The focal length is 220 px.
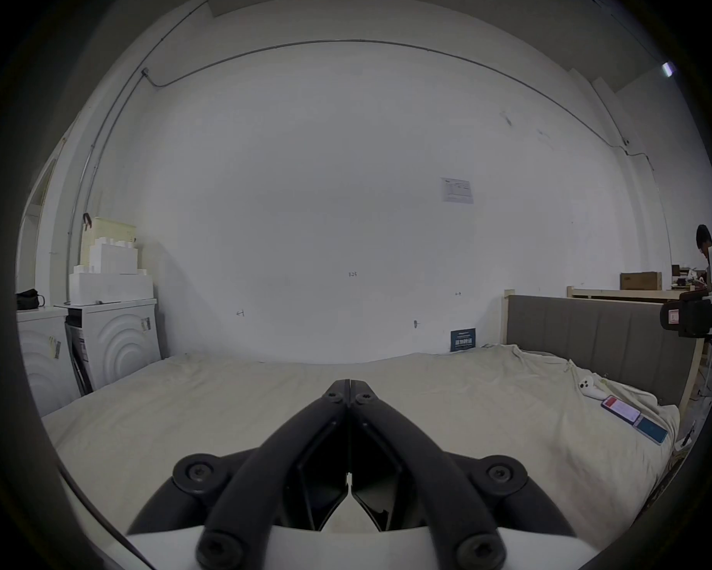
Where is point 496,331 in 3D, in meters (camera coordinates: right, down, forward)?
(0.905, 0.298, 1.203)

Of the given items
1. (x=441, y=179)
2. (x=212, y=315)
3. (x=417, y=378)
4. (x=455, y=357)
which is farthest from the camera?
(x=441, y=179)

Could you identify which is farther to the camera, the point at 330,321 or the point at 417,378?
the point at 330,321

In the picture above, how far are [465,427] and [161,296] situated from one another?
5.719 ft

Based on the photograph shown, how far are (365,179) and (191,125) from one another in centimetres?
146.8

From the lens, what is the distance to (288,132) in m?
1.12

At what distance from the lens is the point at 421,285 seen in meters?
1.18

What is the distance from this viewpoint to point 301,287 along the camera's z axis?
3.723 feet

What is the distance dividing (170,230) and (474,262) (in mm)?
1972

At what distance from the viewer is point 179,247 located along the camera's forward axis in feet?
3.57

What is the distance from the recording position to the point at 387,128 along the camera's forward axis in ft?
3.82

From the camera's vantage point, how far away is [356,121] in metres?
1.15

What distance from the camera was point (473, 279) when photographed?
1.20m

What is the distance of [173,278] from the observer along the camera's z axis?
3.567 ft

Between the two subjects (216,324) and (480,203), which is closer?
(216,324)

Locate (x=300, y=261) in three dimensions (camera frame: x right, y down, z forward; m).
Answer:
(-0.293, -0.128, 1.135)

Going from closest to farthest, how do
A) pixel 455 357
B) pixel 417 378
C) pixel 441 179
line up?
1. pixel 417 378
2. pixel 455 357
3. pixel 441 179

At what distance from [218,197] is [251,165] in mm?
279

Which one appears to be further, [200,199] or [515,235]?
[515,235]

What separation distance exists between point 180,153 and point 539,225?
8.950 ft

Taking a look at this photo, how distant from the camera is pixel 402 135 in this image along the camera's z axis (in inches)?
46.15

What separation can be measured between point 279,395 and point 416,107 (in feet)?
6.12

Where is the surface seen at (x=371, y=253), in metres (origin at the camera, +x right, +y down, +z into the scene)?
(0.081, -0.167, 1.159)
